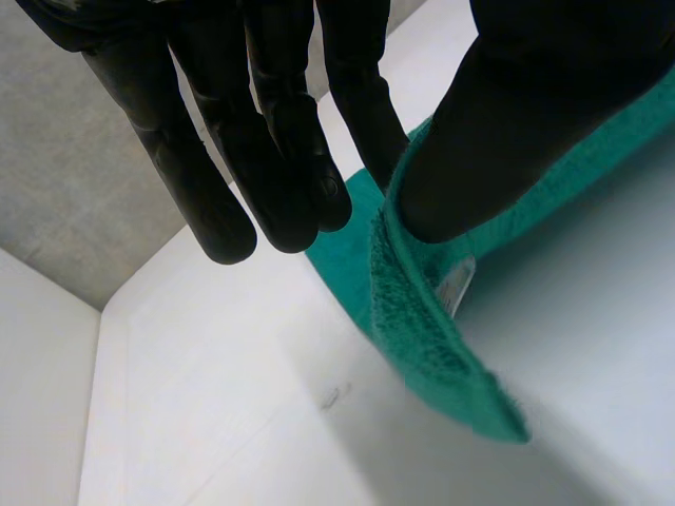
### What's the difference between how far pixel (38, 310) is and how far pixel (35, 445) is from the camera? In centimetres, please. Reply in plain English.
Close to 18.7 centimeters.

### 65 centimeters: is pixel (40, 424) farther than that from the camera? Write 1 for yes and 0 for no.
0

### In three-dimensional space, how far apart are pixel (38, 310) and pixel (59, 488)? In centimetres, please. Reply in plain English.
Roughly 30.6 centimeters.

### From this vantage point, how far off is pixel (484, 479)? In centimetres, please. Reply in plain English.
Maybe 20.3 centimeters.

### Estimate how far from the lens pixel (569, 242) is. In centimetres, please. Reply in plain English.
It's about 26.0 centimeters away.

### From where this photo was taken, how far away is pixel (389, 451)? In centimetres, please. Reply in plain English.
The camera is 23.6 centimeters from pixel (389, 451).

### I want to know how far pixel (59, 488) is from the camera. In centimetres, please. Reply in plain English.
Its depth is about 38.8 centimeters.

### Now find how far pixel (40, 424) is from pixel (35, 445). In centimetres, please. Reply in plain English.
About 3.0 centimeters apart.

